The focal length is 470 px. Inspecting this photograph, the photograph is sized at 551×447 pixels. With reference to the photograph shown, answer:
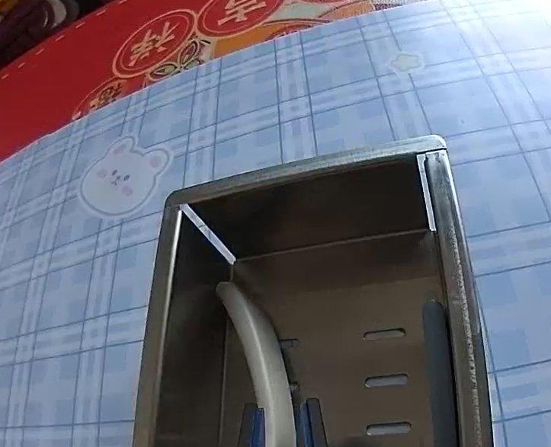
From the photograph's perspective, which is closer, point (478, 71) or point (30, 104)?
point (478, 71)

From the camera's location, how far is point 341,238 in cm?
17.2

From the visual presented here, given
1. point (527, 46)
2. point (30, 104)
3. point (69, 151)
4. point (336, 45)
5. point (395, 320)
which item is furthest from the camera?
point (30, 104)

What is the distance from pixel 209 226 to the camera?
171 millimetres

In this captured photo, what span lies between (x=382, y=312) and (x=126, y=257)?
0.12 meters

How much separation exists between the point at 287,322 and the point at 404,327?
42mm

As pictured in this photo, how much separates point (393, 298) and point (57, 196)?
212 millimetres

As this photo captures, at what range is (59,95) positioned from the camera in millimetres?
353

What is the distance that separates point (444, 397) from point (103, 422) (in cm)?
13.3

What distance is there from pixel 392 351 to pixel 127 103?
0.23 metres

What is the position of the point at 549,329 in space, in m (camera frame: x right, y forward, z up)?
(0.088, 0.130, -0.031)

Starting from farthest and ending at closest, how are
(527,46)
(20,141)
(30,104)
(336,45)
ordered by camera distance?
(30,104) > (20,141) > (336,45) > (527,46)

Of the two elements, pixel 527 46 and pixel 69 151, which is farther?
pixel 69 151

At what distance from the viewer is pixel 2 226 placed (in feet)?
0.92

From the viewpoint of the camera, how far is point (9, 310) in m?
0.23

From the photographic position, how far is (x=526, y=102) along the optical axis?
0.18 metres

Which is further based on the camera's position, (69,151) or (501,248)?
(69,151)

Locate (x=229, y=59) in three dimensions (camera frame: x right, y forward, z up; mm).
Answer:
(-28, 276, 101)

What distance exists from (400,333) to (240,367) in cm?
5.7

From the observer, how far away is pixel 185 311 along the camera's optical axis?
0.15 m

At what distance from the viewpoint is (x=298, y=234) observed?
173 mm

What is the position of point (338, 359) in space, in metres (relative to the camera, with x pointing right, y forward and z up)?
(0.021, 0.151, -0.045)

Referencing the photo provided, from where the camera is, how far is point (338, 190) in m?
0.15
